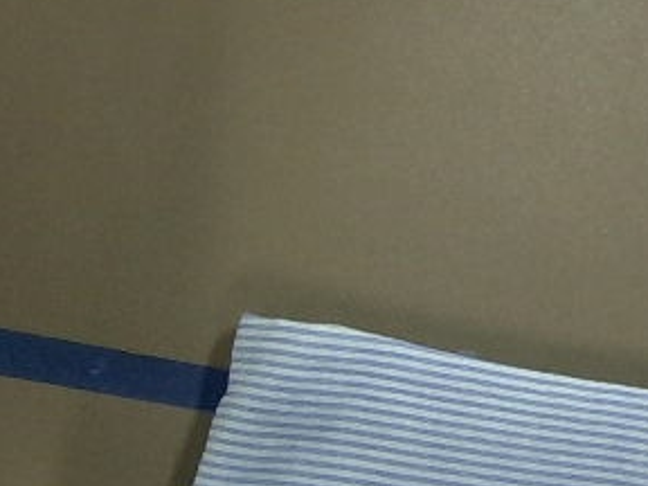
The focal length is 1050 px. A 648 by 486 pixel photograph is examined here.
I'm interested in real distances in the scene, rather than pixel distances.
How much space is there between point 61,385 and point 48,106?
63mm

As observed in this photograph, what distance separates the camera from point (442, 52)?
26.7 cm

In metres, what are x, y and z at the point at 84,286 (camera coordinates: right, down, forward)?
(-0.053, 0.010, 0.239)

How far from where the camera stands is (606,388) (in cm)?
24.7

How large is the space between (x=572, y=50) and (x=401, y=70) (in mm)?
49

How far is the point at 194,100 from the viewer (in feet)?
0.83

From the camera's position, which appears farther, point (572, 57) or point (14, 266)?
point (572, 57)

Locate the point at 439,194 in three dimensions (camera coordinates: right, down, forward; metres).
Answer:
(0.029, -0.012, 0.260)

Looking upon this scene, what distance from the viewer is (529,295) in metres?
0.26

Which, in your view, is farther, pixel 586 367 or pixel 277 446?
pixel 586 367

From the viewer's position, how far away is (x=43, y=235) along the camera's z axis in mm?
240

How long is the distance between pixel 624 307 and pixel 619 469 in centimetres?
4.3

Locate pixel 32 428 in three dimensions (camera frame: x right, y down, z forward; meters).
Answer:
(-0.062, 0.039, 0.232)

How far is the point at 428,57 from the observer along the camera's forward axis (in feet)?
0.87

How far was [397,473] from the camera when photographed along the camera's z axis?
0.24 metres

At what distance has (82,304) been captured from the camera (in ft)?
0.78

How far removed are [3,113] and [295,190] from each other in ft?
0.22

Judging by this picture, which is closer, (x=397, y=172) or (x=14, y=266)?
(x=14, y=266)

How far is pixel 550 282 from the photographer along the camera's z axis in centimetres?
26.2

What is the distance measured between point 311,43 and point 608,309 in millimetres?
101

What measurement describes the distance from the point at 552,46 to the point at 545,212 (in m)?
0.05
